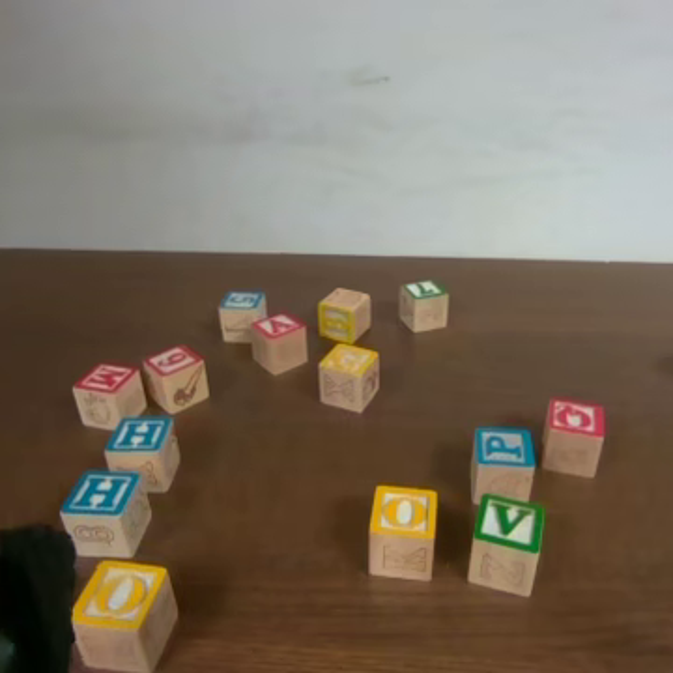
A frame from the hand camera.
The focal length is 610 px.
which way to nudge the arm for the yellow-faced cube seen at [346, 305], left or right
Left.
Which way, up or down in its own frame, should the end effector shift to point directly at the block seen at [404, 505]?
Down.
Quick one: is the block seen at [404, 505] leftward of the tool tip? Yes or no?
No.
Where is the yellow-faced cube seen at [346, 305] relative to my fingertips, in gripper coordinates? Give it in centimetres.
Left 1.9 centimetres; down 11.3 centimetres; forward 36.2 centimetres.
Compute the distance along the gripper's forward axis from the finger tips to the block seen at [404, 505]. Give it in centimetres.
~15.6 centimetres.
